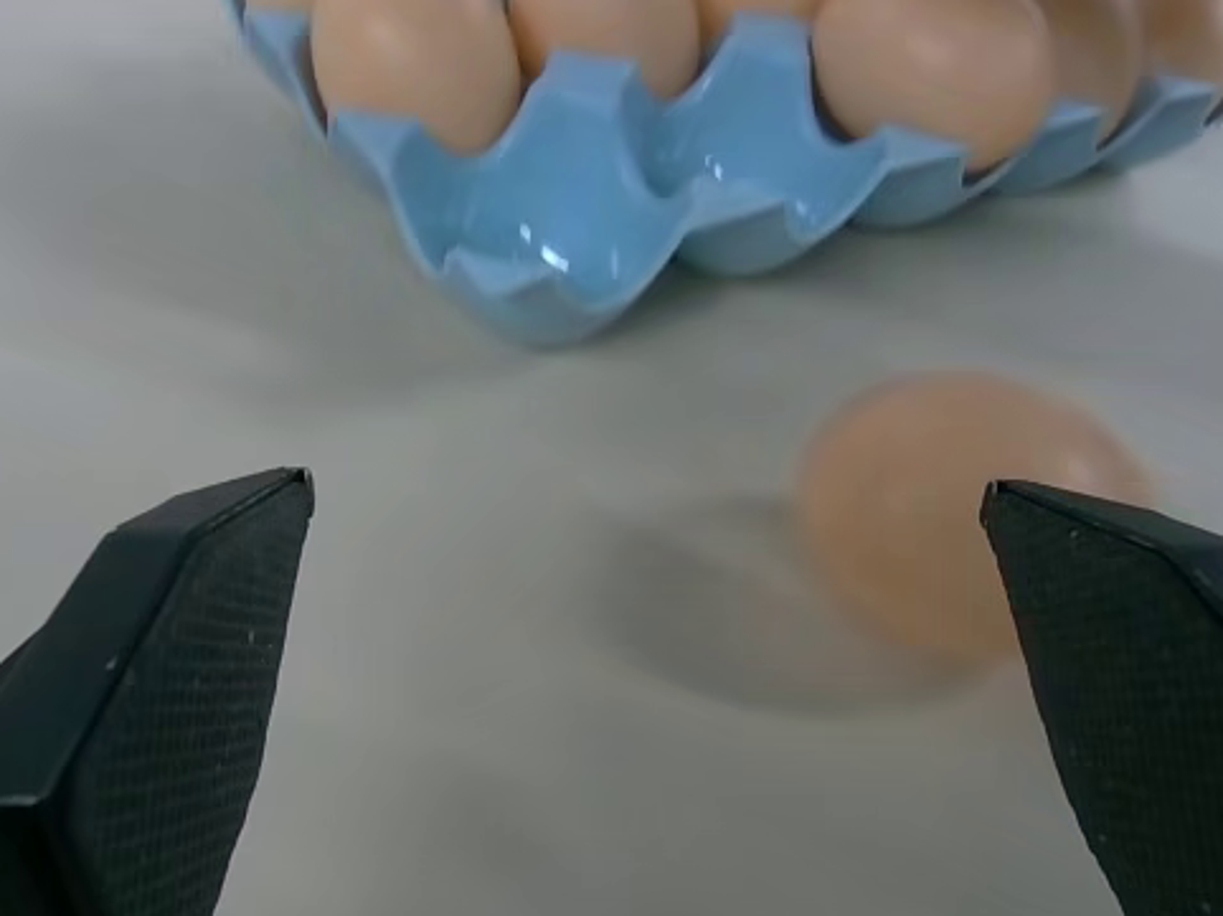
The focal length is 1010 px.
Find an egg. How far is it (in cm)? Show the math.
Pixel: (409, 36)
Edge pixels: (321, 3), (518, 68)
Size in pixels = √((518 − 321)² + (68 − 3)²) = 207 px
Real size ≈ 3.8 cm
Depth = focal length × real size / size in pixels = 1010 × 3.8 / 207 = 18.5 cm
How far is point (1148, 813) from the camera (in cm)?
7.5
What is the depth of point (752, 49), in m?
0.203
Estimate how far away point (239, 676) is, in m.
0.082
